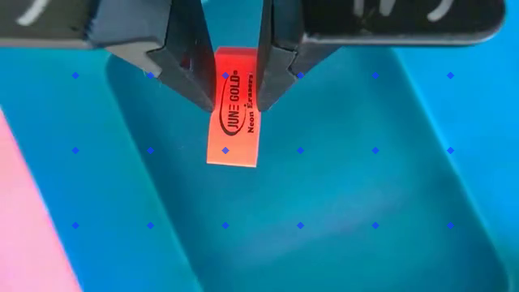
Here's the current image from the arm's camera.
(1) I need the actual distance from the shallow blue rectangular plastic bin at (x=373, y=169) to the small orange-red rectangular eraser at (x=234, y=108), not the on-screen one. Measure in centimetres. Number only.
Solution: 9.7
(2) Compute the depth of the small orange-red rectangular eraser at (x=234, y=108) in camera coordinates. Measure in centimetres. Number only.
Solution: 10.1
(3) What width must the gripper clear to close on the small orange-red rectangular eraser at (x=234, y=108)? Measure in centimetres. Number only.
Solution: 1.7
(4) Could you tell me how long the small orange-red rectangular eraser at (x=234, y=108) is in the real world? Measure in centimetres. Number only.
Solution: 4.6
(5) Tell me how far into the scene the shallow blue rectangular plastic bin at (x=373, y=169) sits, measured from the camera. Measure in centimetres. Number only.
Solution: 15.4
